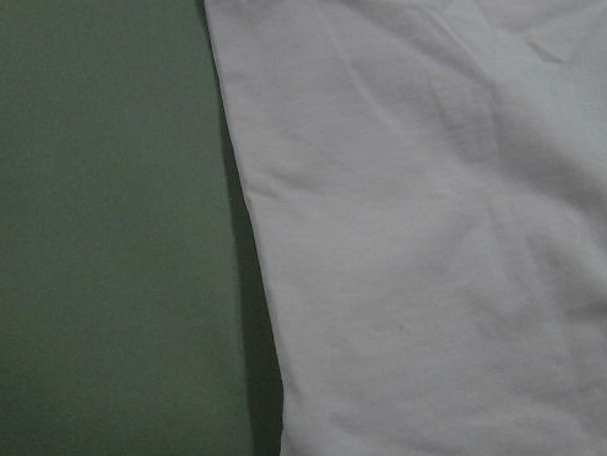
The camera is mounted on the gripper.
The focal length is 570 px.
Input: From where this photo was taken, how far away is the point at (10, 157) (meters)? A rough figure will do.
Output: Approx. 0.19 m.
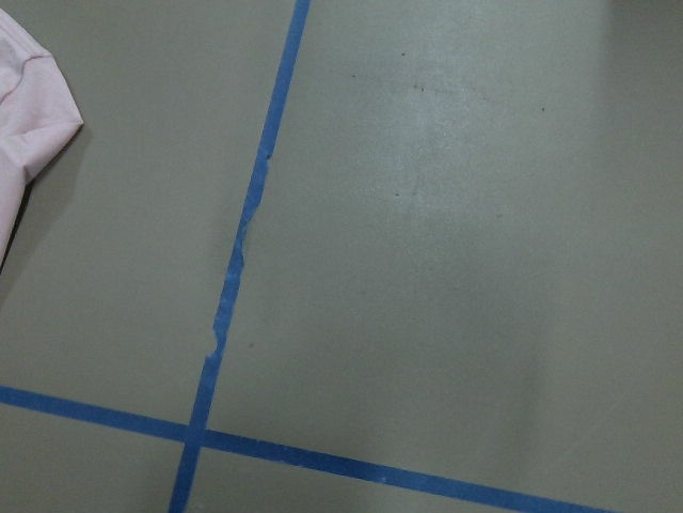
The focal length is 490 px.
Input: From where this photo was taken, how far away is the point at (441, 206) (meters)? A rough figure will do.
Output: Approx. 0.32 m.
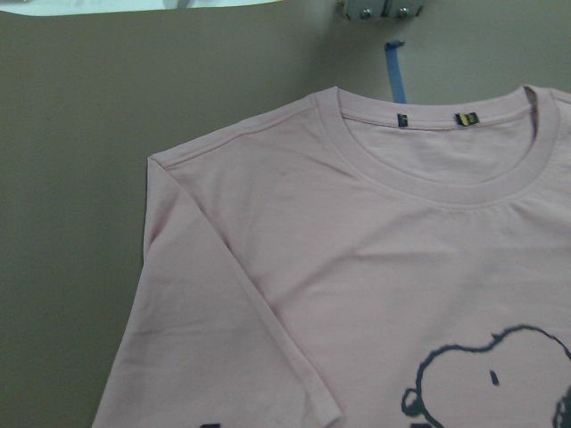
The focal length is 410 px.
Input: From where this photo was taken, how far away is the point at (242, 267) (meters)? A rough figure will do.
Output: Approx. 0.28 m.
